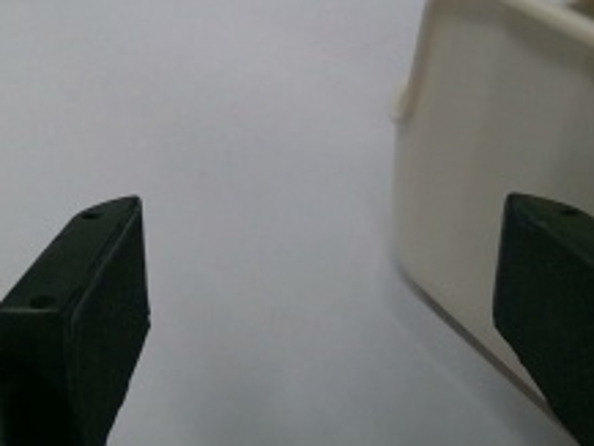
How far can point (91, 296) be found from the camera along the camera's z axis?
0.235 ft

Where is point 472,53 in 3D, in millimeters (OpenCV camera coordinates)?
(30, -30, 103)

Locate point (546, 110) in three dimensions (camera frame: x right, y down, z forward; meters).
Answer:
(0.041, -0.019, 0.099)

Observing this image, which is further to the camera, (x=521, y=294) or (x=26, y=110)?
(x=26, y=110)

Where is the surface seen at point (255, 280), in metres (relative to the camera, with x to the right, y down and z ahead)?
(-0.012, 0.016, 0.170)

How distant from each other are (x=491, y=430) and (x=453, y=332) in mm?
26

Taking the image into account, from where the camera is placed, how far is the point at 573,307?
0.079 metres

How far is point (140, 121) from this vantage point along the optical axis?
219 millimetres

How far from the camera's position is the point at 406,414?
0.144 metres

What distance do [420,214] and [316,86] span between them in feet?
0.355

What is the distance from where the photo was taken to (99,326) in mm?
75

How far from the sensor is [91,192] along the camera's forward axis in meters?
0.194

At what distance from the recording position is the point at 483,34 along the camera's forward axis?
0.326ft

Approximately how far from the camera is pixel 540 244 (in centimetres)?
8.6

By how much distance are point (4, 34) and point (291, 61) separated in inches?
5.33

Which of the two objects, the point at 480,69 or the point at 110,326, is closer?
the point at 110,326

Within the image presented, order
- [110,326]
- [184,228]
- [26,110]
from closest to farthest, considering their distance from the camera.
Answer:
[110,326] → [184,228] → [26,110]

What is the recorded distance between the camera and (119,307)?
83 millimetres

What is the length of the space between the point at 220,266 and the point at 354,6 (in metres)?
0.163

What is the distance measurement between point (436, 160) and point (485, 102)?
2.1 centimetres

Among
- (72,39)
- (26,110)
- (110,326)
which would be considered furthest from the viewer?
(72,39)

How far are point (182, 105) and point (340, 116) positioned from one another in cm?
6.1

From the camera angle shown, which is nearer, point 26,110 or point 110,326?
point 110,326
